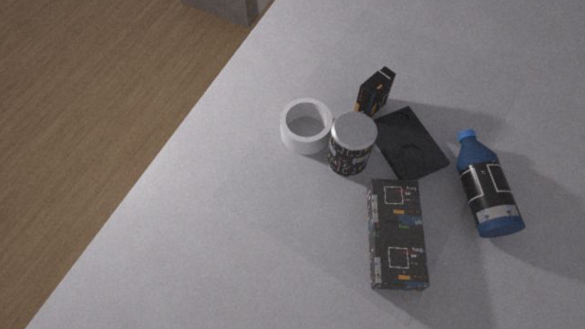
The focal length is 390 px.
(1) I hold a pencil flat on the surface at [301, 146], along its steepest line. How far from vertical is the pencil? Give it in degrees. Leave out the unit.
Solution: 0
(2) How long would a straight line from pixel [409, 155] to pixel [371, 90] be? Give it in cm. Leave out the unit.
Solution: 14.1
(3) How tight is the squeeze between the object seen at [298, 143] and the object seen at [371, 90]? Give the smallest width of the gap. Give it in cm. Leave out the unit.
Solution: 5.6
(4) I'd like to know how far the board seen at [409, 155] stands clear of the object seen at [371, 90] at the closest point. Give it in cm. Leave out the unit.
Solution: 0.7
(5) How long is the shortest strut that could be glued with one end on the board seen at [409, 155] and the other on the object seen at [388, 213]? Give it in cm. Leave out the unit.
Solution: 0.9
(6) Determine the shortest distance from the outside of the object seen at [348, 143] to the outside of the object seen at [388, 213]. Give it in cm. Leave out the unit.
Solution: 3.0
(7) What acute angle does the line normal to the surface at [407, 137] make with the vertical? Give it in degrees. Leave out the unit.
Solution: 0
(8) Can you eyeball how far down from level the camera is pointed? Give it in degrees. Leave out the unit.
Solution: 64
